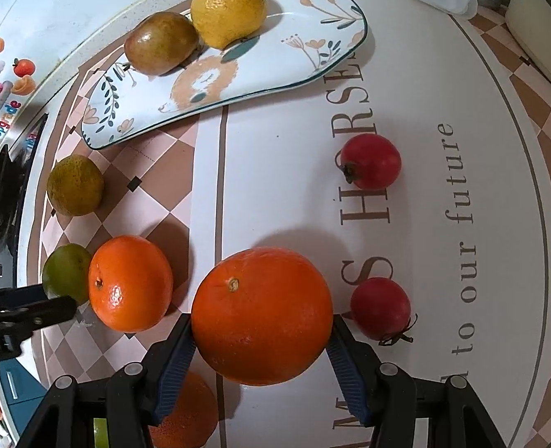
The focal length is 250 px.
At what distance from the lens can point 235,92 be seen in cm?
16.4

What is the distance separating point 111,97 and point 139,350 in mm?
258

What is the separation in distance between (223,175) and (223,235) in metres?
0.040

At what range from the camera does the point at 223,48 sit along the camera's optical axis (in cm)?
18.4

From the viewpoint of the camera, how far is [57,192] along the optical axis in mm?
152

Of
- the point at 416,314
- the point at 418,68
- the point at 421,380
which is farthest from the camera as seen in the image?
the point at 418,68

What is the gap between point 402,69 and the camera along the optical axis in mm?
146

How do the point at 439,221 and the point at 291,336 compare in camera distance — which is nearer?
the point at 291,336

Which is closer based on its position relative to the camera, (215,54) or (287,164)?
(287,164)

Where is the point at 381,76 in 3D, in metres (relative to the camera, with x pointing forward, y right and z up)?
(0.149, 0.076, 0.107)

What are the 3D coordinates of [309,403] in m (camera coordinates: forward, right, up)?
(0.121, 0.022, -0.103)

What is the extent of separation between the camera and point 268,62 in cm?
16.6

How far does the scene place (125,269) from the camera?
12.1 cm

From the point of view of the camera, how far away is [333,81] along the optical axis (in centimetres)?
15.7

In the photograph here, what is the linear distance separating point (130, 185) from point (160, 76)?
0.374 ft

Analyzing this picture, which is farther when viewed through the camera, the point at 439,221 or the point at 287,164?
the point at 287,164

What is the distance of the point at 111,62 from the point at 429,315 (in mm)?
468

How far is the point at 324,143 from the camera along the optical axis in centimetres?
15.0

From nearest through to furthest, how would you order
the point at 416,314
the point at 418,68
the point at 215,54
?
the point at 416,314 → the point at 418,68 → the point at 215,54

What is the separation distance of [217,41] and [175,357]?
0.718 ft

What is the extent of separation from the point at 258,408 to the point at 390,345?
0.292ft

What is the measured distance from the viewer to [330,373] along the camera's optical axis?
0.401ft

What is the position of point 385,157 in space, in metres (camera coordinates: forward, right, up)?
(0.116, 0.054, 0.034)
